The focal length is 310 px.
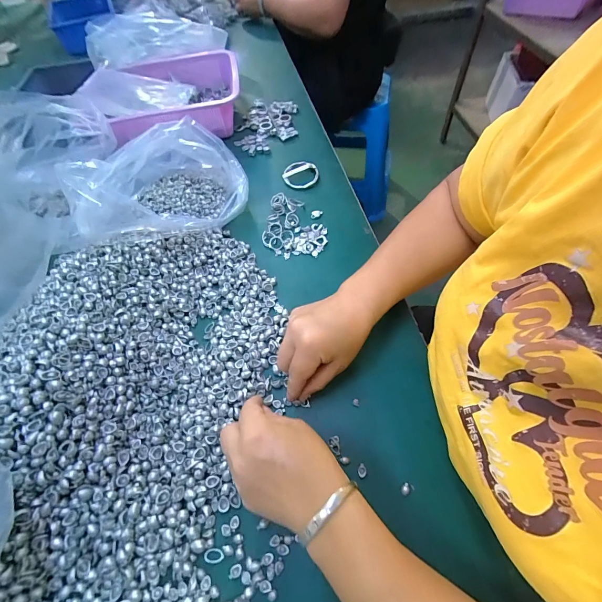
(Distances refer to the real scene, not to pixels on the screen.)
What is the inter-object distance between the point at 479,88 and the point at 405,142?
0.566 m

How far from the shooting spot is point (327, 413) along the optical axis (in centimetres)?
32.5

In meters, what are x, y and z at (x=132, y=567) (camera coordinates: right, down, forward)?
(-0.142, 0.224, 0.263)

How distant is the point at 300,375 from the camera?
0.972ft

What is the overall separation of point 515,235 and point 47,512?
1.403ft

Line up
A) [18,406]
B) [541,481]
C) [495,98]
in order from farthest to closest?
1. [495,98]
2. [18,406]
3. [541,481]

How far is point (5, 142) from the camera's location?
0.514 m

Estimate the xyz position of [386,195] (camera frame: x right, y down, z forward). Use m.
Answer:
(0.352, -0.436, 1.286)

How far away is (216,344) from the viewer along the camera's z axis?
375mm

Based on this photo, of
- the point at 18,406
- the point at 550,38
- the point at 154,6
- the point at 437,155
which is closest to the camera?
the point at 18,406

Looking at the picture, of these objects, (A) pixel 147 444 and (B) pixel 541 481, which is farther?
(A) pixel 147 444

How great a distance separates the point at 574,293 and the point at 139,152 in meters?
0.496

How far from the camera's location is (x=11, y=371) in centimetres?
30.6

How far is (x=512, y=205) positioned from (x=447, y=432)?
7.21 inches

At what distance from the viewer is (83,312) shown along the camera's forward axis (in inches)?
13.63

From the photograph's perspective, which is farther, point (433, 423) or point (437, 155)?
point (437, 155)

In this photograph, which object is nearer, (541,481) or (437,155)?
(541,481)

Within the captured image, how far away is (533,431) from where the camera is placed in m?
0.184

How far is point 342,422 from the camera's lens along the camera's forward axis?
0.318 m

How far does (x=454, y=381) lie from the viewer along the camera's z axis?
246mm

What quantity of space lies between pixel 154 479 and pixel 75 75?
0.883 metres

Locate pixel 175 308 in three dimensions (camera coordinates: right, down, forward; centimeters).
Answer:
(-15.8, 1.0, 39.5)

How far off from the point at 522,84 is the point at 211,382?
1470 mm
